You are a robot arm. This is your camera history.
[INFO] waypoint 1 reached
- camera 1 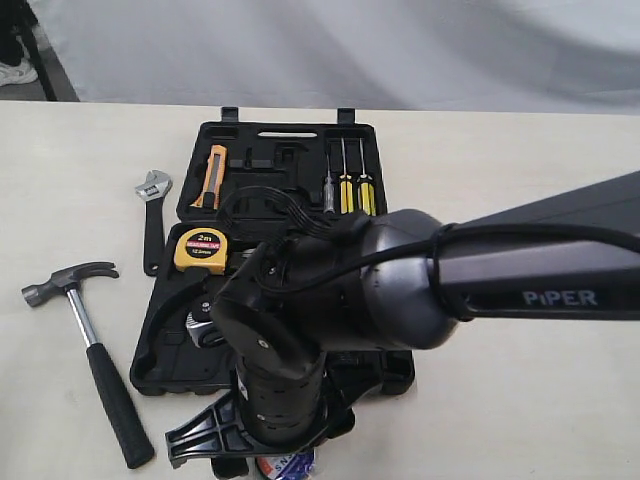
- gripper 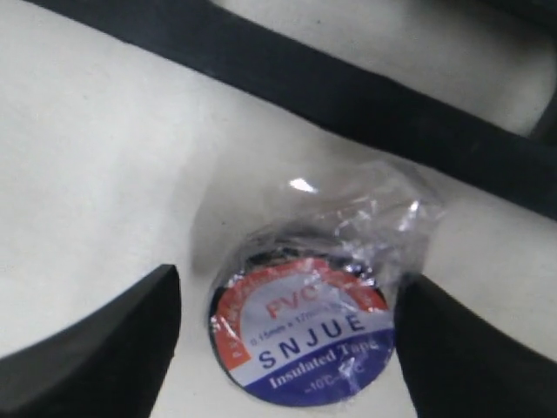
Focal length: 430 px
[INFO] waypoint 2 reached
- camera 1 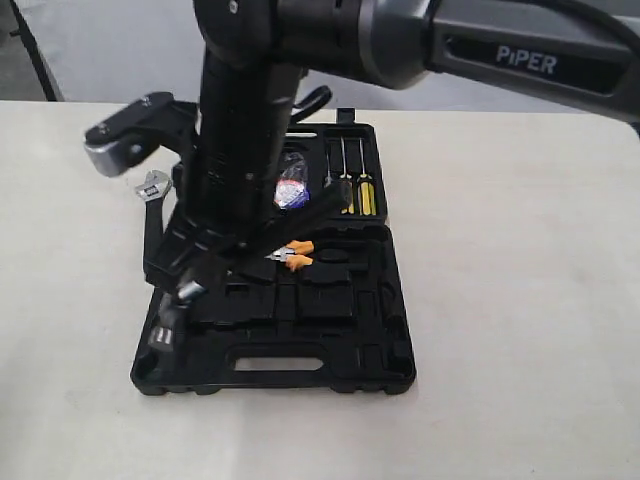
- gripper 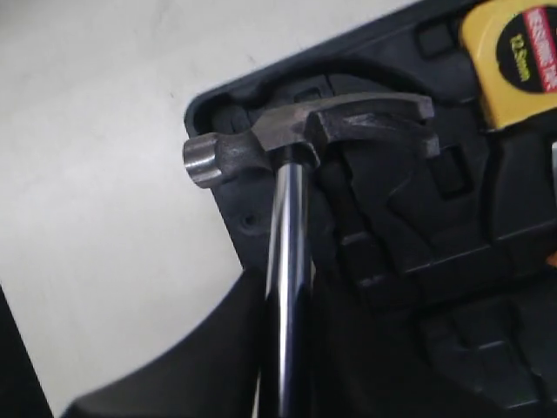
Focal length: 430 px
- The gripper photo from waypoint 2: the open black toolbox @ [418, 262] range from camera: 22.7cm
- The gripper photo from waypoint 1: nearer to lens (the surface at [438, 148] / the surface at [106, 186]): the surface at [438, 148]
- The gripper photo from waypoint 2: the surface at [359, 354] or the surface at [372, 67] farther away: the surface at [372, 67]
